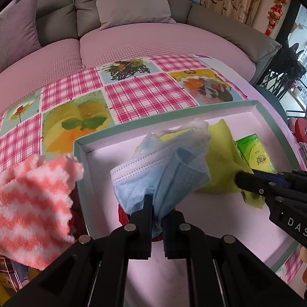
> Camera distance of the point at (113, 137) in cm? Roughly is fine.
16 cm.
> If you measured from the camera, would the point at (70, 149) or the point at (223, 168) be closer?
The point at (223, 168).
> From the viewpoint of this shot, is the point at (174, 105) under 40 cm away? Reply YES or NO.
YES.
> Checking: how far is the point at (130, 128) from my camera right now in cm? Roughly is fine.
16 cm.
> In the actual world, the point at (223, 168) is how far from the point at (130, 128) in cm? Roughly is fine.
11 cm.
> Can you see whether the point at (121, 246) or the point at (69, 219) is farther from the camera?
The point at (69, 219).
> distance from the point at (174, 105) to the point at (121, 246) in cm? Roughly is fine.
20 cm.
